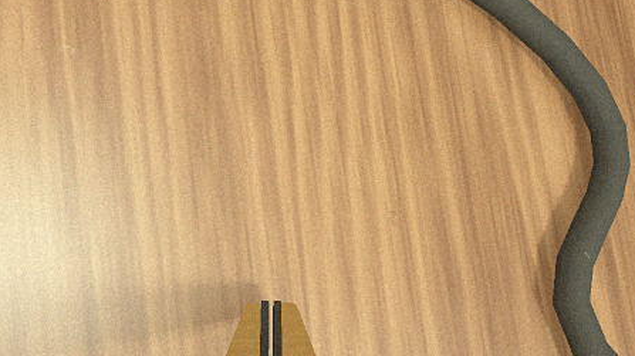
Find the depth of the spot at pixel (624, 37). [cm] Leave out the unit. 16.6
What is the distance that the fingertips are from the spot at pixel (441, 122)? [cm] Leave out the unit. 4.8
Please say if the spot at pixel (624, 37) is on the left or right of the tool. right
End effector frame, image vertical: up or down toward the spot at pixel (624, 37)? up
